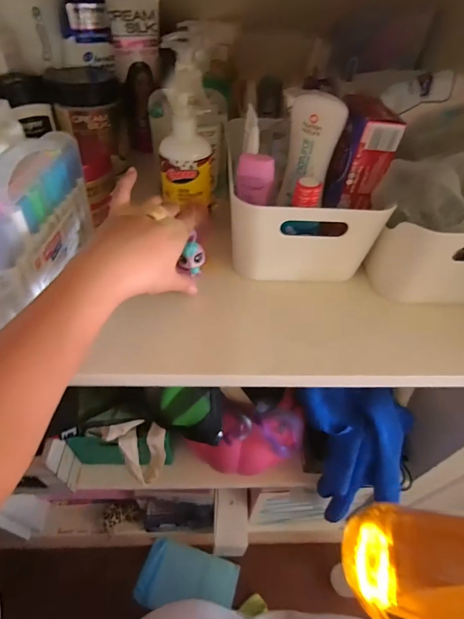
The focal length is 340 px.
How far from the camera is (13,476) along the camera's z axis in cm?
24.3

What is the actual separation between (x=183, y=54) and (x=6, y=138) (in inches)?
8.32

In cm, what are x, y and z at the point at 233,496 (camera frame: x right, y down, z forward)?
(0.3, 41.1, 74.1)

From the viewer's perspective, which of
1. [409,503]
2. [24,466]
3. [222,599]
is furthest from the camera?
[222,599]

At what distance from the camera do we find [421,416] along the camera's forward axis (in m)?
0.55

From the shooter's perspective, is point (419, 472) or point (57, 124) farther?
point (419, 472)

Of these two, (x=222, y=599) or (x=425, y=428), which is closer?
(x=425, y=428)

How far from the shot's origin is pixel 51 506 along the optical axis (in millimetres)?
809

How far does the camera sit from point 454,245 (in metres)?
0.32

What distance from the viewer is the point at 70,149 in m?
0.34

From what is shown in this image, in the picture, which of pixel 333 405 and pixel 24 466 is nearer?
pixel 24 466

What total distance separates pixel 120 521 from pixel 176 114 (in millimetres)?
845

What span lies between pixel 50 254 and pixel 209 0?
0.66 meters

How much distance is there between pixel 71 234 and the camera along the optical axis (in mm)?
355

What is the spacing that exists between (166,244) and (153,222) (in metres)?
0.02

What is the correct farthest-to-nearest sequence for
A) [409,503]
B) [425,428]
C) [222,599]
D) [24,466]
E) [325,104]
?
[222,599] → [409,503] → [425,428] → [325,104] → [24,466]

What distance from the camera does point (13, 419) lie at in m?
0.23

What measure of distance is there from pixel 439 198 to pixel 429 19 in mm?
422

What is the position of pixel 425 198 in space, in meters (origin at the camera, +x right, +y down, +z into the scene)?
(0.188, -0.108, 0.327)

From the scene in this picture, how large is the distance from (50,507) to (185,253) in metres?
0.79

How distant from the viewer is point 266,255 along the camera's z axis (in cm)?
36.6

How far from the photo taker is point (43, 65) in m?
0.47

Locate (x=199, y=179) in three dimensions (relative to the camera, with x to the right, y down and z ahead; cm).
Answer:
(-3.7, -15.0, 38.8)
